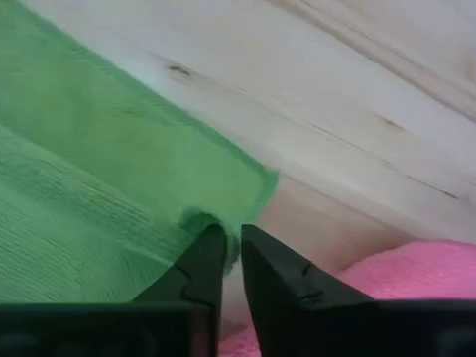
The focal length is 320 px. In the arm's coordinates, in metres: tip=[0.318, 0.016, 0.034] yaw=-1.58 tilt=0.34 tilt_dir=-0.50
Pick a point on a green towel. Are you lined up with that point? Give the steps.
Green towel: pixel (51, 170)
Spot straight below the gripper: (206, 213)
Error right in the picture ≈ -0.070 m
Error up in the picture ≈ 0.020 m
Picture right, in the arm's axes = (cos(yaw), sin(yaw)) = (cos(-1.58), sin(-1.58)) = (-0.009, -1.000)
Picture up, in the arm's axes = (-sin(yaw), cos(yaw)) = (1.000, -0.009)
Move = error right · picture right + error up · picture up = -0.070 · (-0.009, -1.000) + 0.020 · (1.000, -0.009) = (0.021, 0.070) m
Goal = tip + move = (0.318, 0.016) + (0.021, 0.070) = (0.339, 0.086) m
Distance to move = √(0.021² + 0.070²) = 0.073 m
Lined up (within 0.02 m)? 0.073 ≥ 0.02, so no
